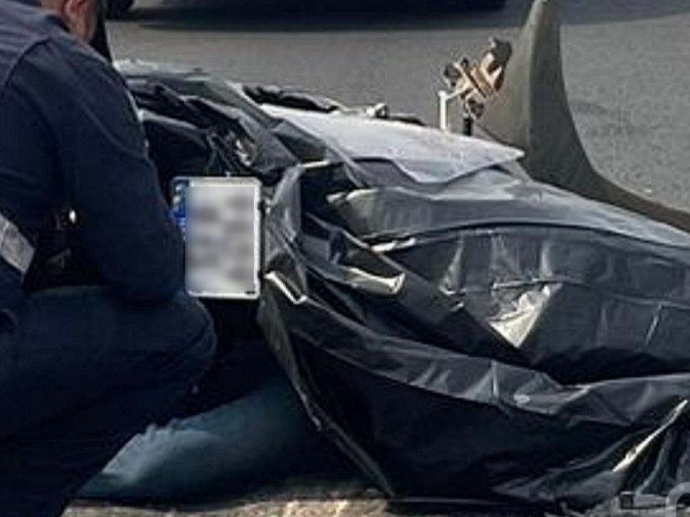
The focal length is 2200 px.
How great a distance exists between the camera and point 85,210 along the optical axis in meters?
3.85

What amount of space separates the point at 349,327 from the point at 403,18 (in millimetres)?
6353

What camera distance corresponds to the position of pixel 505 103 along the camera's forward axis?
18.0ft

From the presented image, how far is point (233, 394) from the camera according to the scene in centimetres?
462

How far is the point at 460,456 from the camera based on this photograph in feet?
14.1

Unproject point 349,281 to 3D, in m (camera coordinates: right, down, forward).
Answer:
(0.01, 0.05, 4.33)

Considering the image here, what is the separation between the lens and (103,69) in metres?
3.85

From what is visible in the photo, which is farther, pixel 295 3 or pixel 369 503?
pixel 295 3

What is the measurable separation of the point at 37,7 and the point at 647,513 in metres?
1.47

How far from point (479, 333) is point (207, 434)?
60cm

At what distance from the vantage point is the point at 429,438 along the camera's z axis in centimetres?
430

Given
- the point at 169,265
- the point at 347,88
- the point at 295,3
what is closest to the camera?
the point at 169,265

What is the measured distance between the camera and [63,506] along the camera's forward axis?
4.05 meters

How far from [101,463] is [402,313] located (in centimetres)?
67

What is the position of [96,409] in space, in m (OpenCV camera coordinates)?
(-0.45, 0.28, 4.03)

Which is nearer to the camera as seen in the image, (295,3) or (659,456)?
(659,456)

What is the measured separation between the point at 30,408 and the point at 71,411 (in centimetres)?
12

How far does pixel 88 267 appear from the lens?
4.08 metres

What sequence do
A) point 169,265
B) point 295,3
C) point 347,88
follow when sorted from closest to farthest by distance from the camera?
point 169,265
point 347,88
point 295,3

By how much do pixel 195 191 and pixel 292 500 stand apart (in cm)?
66

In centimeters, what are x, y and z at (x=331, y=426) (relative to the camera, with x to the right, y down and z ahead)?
(-3, 33, 436)

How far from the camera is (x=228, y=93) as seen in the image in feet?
15.8
